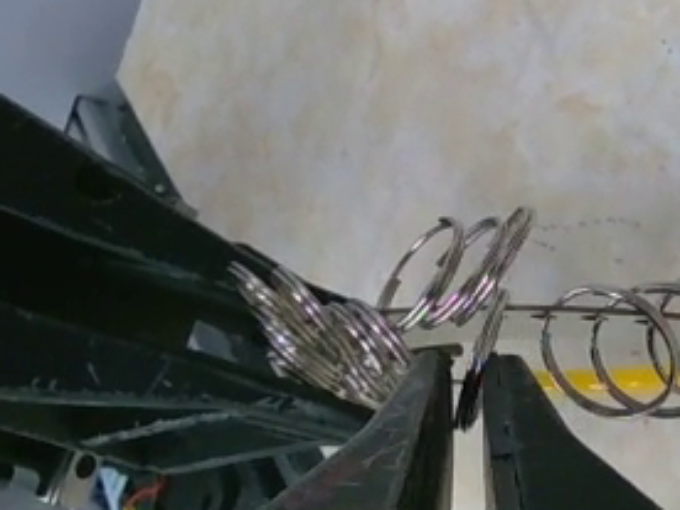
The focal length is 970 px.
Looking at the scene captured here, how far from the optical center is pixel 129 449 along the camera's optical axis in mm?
233

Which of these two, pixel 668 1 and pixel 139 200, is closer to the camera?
pixel 139 200

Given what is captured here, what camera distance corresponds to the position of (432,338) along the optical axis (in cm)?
17.9

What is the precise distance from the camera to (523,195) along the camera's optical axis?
32.0 cm

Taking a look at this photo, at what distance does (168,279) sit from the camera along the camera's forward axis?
0.208 metres

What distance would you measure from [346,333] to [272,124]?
31.1 centimetres

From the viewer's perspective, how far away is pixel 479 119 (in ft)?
1.140

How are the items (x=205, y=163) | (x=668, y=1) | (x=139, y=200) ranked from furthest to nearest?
(x=205, y=163) → (x=668, y=1) → (x=139, y=200)

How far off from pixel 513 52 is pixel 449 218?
0.209 feet

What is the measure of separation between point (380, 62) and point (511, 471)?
0.331m

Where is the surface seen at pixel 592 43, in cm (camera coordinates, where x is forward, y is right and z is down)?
(30.2, 8.1, -6.8)

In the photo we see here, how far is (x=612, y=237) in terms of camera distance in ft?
0.929

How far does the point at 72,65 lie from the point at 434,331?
24.80 inches

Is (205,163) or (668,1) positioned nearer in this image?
(668,1)

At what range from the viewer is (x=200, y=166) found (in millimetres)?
554

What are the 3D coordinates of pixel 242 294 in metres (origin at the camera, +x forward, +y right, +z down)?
(0.199, -0.019, 0.008)

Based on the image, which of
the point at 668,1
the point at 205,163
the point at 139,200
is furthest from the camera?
the point at 205,163

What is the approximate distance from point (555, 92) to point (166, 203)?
6.31 inches

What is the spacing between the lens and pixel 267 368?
0.665 ft

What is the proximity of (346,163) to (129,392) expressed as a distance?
0.243 m

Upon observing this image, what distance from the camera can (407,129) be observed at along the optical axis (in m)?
0.385

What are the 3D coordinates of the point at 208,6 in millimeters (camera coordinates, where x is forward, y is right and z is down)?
(580, -75, -145)
